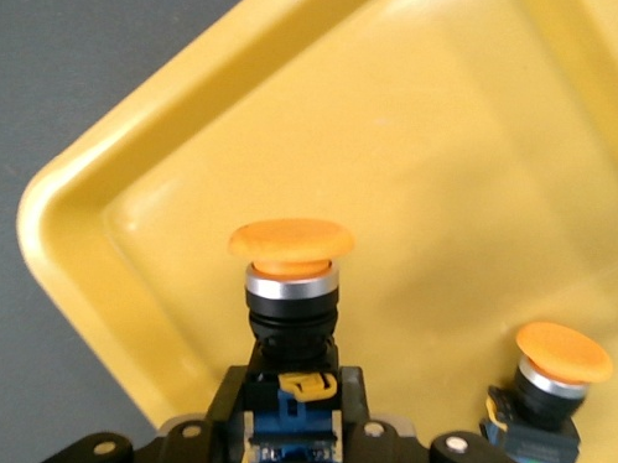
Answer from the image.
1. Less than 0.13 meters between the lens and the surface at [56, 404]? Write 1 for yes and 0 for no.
0
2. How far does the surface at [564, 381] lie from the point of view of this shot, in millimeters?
197 millimeters
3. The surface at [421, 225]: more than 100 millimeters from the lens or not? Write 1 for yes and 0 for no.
1
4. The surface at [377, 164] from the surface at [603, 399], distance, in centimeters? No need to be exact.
16 centimeters
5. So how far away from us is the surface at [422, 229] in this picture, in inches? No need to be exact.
9 inches
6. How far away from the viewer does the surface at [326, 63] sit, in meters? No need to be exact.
0.21 meters
